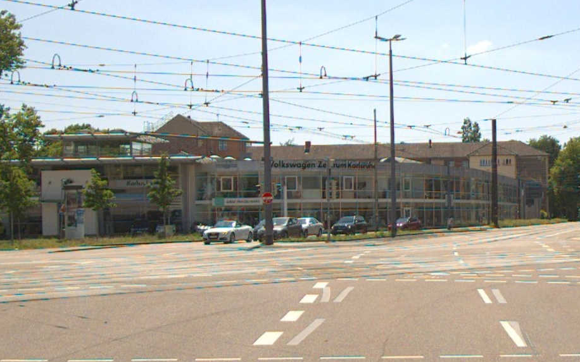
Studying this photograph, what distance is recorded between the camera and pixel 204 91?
33.2 meters

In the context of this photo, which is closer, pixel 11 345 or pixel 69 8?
pixel 11 345

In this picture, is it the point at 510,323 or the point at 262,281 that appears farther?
the point at 262,281

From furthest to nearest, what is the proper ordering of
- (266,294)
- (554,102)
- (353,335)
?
1. (554,102)
2. (266,294)
3. (353,335)

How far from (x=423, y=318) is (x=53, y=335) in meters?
5.55

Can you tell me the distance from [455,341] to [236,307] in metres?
5.76

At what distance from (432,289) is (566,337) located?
7875 mm

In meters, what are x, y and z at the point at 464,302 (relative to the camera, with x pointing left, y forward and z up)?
(-3.18, 18.39, -2.11)

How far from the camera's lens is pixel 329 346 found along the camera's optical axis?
41.3 ft

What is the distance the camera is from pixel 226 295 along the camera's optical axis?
796 inches

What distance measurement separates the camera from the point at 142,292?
2086cm

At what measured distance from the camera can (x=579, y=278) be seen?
77.4 ft

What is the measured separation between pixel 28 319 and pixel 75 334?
2.29 m

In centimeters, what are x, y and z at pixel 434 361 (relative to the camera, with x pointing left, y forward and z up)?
(-159, 1120, -191)

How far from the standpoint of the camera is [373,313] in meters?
16.7

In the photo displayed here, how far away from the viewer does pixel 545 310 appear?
54.9ft

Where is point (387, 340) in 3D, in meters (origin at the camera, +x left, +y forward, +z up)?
(-1.26, 13.17, -1.97)

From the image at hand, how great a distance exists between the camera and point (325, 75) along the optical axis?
101 ft

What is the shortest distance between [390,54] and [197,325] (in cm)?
6376

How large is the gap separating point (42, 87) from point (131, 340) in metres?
19.7

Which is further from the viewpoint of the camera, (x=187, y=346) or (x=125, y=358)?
(x=187, y=346)

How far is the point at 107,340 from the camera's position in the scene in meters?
13.5

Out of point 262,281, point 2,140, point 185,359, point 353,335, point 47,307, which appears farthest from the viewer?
point 2,140
